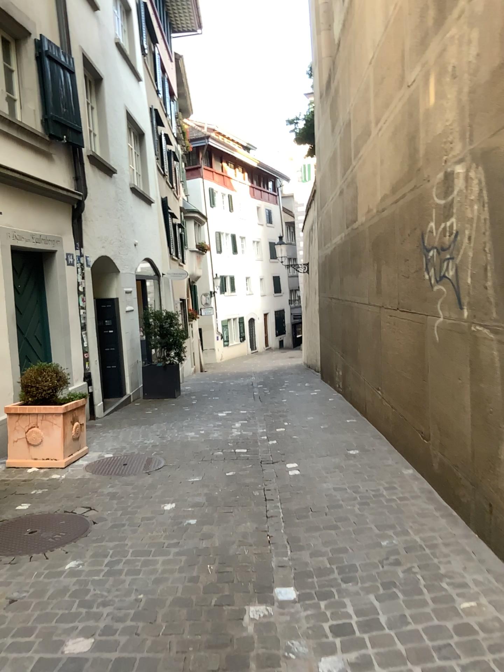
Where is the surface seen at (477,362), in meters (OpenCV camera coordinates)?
(1.18, 0.17, 2.92)

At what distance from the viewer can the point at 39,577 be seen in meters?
2.84

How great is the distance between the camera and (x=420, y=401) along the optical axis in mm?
4086

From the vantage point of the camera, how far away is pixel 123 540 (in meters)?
3.27

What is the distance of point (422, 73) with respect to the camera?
3695 millimetres

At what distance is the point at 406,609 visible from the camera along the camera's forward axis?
93.3 inches

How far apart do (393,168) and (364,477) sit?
2510 mm

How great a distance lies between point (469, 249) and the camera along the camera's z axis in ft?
9.63

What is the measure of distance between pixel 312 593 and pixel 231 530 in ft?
2.89

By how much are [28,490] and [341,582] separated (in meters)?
2.68

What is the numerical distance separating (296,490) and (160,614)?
172 cm

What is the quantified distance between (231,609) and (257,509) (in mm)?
1229

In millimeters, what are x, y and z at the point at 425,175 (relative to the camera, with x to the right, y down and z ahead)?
(1148, -1005, 3701)

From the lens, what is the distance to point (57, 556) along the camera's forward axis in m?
3.08

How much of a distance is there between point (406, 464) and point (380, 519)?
119cm

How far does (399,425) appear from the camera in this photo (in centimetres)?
479

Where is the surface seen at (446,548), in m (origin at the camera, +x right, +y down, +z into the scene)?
(1.00, 1.13, 2.89)

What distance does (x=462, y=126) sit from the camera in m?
2.94
